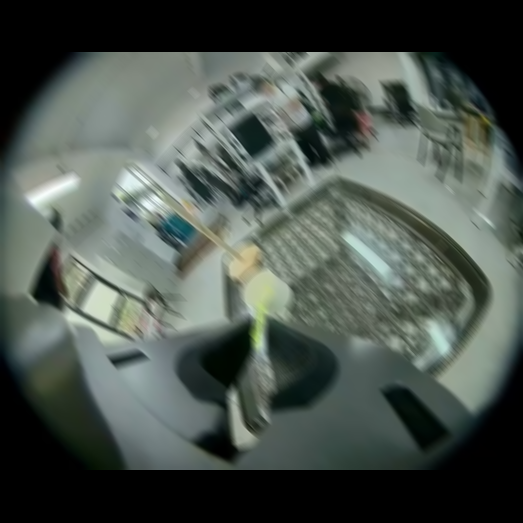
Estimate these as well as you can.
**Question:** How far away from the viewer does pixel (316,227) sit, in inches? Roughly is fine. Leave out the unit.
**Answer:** 14

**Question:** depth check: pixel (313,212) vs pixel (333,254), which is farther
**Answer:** pixel (313,212)

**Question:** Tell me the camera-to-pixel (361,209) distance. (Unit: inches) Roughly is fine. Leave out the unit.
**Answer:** 12

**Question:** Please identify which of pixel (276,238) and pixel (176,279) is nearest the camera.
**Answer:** pixel (276,238)

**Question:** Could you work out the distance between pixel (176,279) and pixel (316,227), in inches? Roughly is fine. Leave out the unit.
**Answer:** 128

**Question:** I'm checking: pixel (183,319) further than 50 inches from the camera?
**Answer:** Yes

